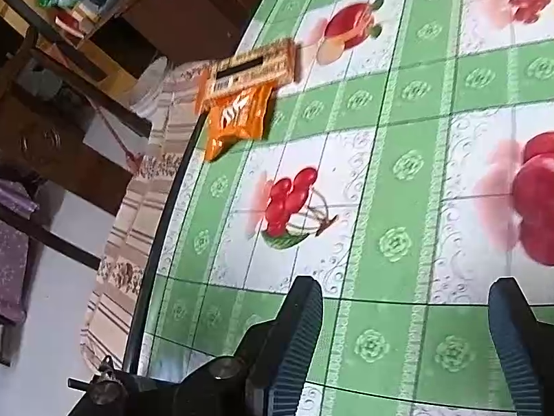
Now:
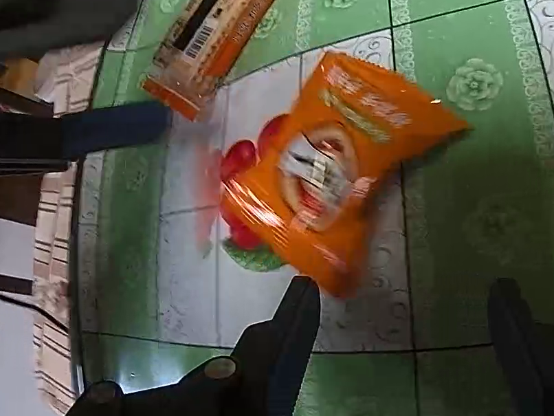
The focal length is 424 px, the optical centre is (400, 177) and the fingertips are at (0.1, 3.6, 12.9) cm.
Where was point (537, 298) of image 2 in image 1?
[406, 281]
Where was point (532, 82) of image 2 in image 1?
[437, 167]
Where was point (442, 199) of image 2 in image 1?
[374, 223]
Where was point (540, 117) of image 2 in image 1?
[435, 186]
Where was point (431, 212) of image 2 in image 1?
[367, 229]
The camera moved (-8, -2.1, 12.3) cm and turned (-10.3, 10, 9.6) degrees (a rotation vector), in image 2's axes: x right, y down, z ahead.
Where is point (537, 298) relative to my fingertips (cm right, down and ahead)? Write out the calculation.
Match in image 1: (406, 281)
Lens distortion: significant, but it mostly cancels in the depth
Corrected for the turn = (406, 281) rotated by (10.3, -10, -9.6) degrees = (343, 207)
Parallax in x = 343 - 537 = -194 px
Pixels from centre = 343 - 400 = -57 px
Depth = (focal length * move right - pixels from centre * move ahead) / parallax = (424 * (-8) - (-57) * 12.3) / (-194) = (-3392 - (-701.1)) / (-194) = -2690.9 / (-194) = 13.9 cm
Right of the camera: about 4.8 cm
Down from the camera: about 4.2 cm
From the fingertips = (right, down, depth) - fingertips = (4.8, 4.2, 13.9) - (0.1, 3.6, 12.9) = (4.7, 0.6, 1.0) cm
Between the fingers? maybe
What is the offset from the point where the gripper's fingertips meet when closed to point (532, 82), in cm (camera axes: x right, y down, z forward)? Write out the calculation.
Match in image 1: (437, 167)
Lens distortion: small
Corrected for the turn = (437, 167) rotated by (10.3, -10, -9.6) degrees = (354, 90)
Parallax in x = 354 - 532 = -178 px
Pixels from centre = 354 - 400 = -46 px
Depth = (focal length * move right - pixels from centre * move ahead) / parallax = (424 * (-8) - (-46) * 12.3) / (-178) = (-3392 - (-565.8)) / (-178) = -2826.2 / (-178) = 15.9 cm
Right of the camera: about 5.2 cm
Down from the camera: about -3.7 cm
From the fingertips = (right, down, depth) - fingertips = (5.2, -3.7, 15.9) - (0.1, 3.6, 12.9) = (5.1, -7.3, 3.0) cm
Between the fingers? no
